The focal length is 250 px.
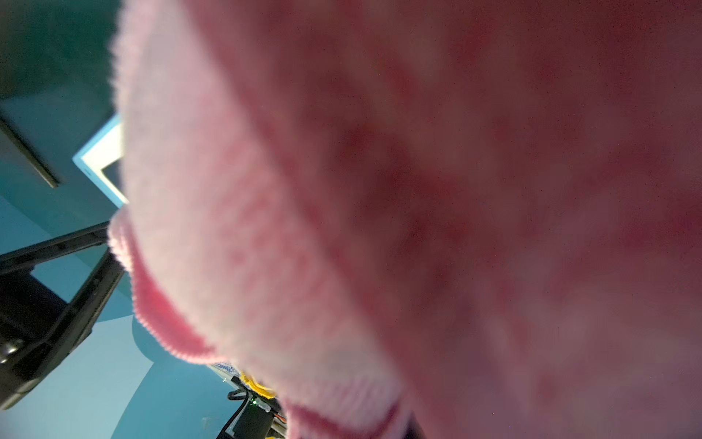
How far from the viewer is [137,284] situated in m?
0.072
